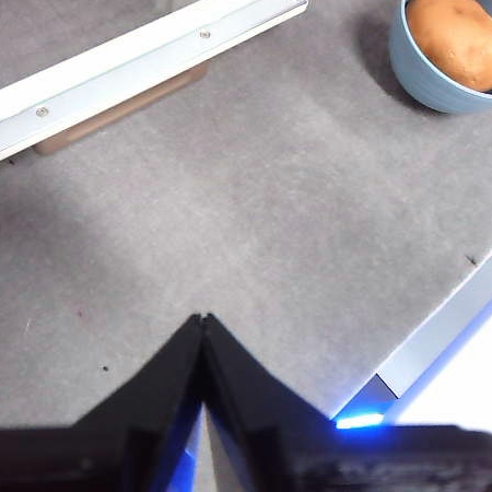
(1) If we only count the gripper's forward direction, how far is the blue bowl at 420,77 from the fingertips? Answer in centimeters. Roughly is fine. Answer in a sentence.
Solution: The fingertips would come level with the blue bowl at 420,77 after a forward move of 28 centimeters.
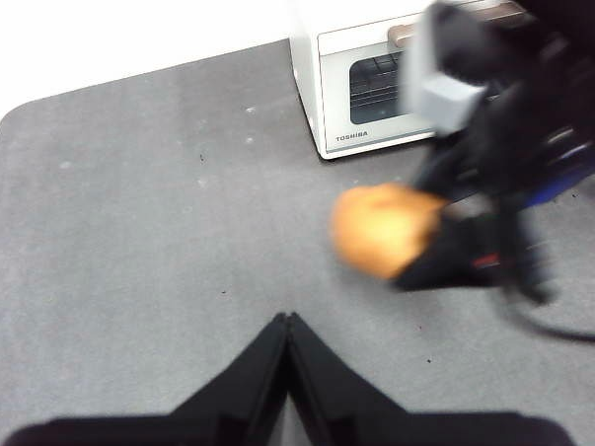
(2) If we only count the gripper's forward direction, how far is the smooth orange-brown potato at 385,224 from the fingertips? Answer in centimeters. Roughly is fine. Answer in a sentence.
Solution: The fingertips would come level with the smooth orange-brown potato at 385,224 after a forward move of 20 centimeters.
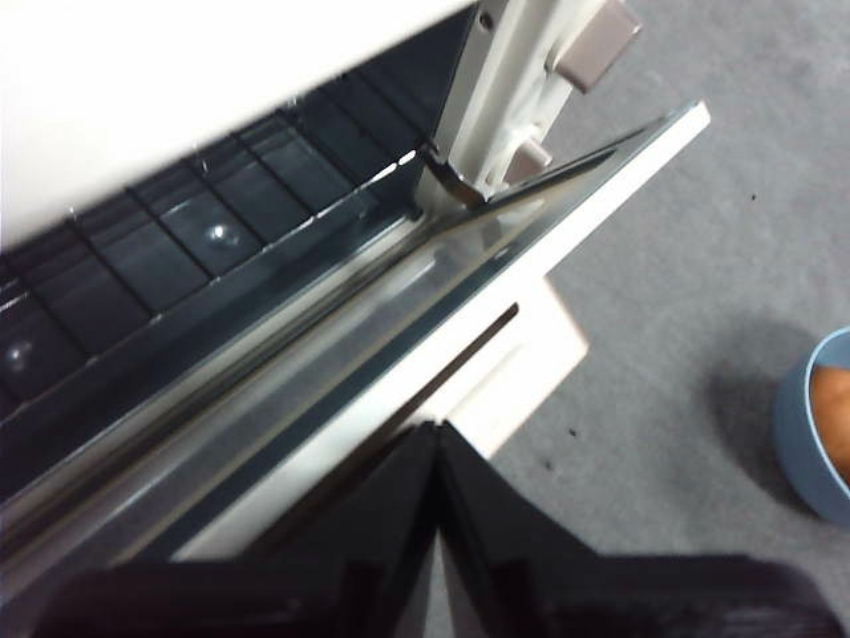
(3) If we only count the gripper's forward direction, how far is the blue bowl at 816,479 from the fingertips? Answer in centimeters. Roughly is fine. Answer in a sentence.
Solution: The fingertips would come level with the blue bowl at 816,479 after a forward move of 16 centimeters.
